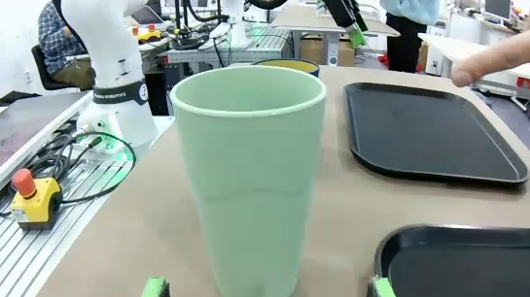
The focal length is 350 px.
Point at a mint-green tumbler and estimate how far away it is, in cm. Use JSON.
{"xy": [249, 121], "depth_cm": 16.0}
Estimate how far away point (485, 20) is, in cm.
301.5
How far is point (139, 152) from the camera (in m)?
0.730
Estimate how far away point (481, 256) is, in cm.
28.6
